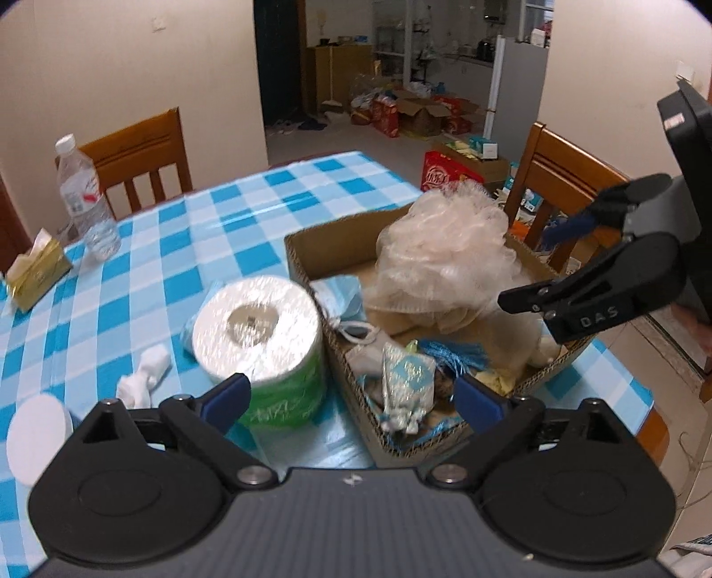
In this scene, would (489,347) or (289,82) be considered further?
(289,82)

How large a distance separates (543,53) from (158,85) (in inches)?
89.55

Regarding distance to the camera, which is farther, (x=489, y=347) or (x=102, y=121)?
(x=102, y=121)

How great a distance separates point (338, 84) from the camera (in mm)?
3207

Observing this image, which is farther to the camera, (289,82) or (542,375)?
(289,82)

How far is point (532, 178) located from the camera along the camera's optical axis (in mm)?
647

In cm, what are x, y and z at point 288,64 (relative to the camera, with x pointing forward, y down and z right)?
(314.8, -277.2, -75.0)

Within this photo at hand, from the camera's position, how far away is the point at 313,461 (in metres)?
0.262

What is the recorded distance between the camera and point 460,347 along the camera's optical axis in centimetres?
30.4

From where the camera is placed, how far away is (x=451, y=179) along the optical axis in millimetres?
1739

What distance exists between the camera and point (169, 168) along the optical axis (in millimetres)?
1774

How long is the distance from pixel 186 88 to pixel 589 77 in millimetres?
2183

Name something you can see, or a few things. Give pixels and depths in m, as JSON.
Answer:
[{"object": "patterned sachet", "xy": [407, 378], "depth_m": 0.261}, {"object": "toilet roll", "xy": [258, 329], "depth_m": 0.236}, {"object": "checked table", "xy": [133, 276], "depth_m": 0.425}, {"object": "white sock", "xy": [142, 378], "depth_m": 0.282}, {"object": "cardboard box", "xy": [311, 253], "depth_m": 0.374}]

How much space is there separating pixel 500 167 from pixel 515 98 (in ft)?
1.917

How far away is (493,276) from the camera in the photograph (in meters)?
0.278

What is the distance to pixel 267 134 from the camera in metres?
3.023

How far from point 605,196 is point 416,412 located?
23.2 cm

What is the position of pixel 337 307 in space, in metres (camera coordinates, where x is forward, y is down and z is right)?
(0.315, 0.008, -0.014)
